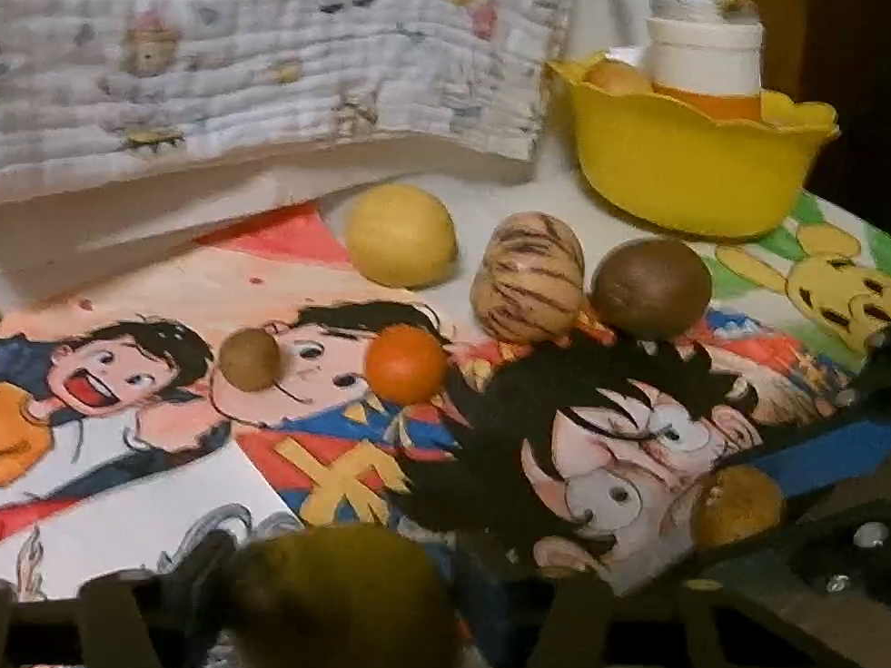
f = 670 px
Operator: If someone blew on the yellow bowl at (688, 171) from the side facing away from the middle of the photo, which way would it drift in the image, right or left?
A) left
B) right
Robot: A
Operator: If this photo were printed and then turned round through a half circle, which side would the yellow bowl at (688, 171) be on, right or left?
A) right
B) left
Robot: B
